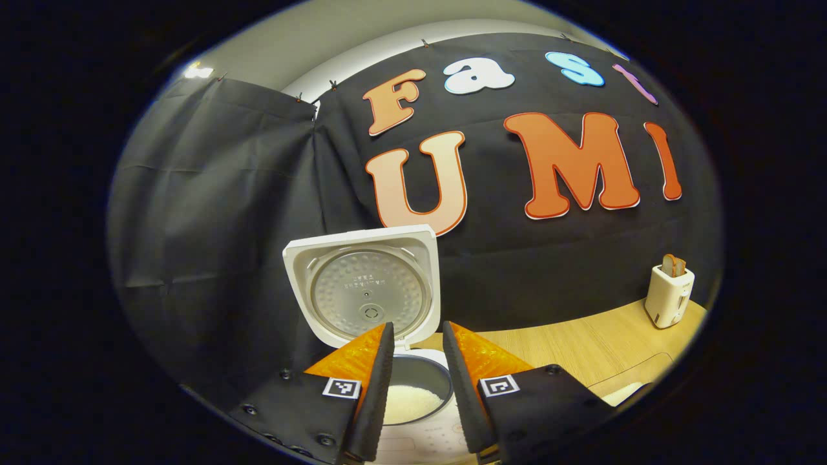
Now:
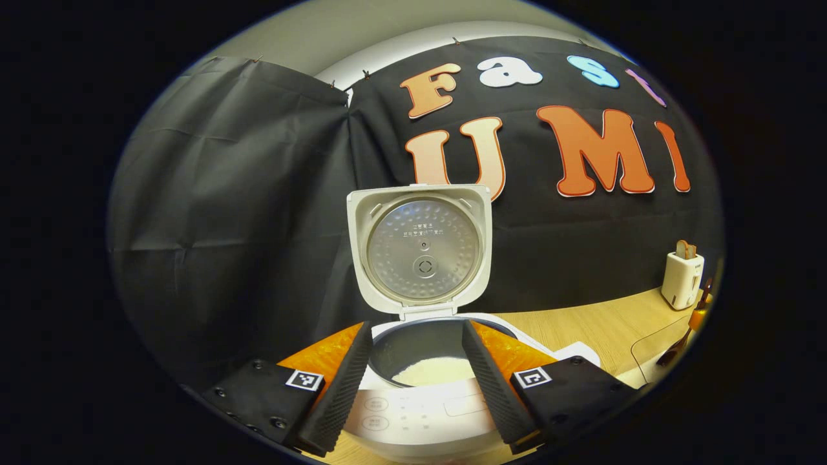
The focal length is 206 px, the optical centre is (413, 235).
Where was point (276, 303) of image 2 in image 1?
[254, 331]
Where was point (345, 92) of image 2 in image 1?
[313, 104]
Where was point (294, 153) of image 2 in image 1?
[257, 180]
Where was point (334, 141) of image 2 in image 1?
[299, 162]
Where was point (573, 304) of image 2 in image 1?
[548, 325]
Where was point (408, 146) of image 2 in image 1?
[368, 167]
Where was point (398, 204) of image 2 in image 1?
[335, 257]
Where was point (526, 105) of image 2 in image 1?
[494, 114]
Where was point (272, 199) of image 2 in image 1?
[238, 231]
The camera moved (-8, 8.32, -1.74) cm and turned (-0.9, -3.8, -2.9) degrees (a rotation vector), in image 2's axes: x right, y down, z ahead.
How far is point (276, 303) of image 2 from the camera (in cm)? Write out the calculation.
Same point in image 1: (254, 331)
Lens distortion: too large to triangulate
Depth ~ 52.2 cm
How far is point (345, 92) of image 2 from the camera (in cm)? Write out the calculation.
Same point in image 1: (313, 104)
Lens distortion: too large to triangulate
Depth ~ 98.6 cm
